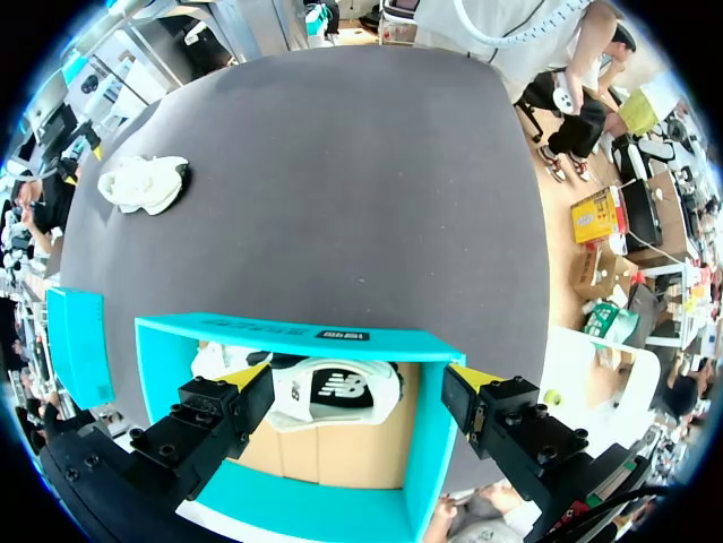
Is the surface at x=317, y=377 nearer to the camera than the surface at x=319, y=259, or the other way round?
The surface at x=317, y=377
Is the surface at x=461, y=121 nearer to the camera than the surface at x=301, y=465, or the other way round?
The surface at x=301, y=465
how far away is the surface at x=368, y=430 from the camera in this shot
0.301 m
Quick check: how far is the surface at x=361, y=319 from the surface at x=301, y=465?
0.278 m
